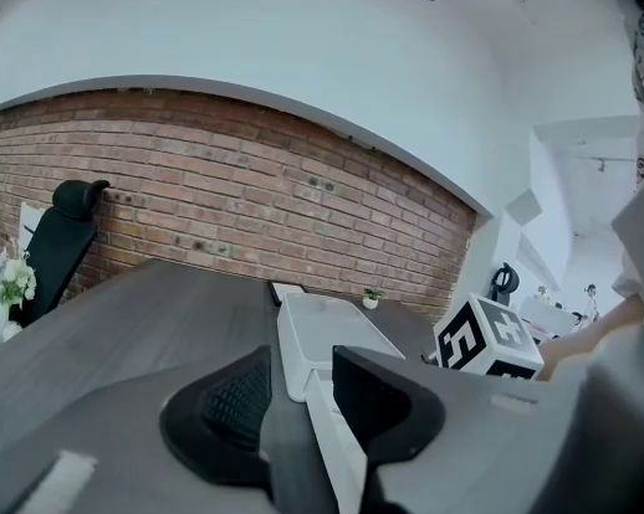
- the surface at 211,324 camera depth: 14.0in
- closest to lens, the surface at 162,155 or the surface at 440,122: the surface at 162,155
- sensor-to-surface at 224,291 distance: 20.9in
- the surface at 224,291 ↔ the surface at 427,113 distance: 42.0in
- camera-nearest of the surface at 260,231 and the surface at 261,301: the surface at 261,301
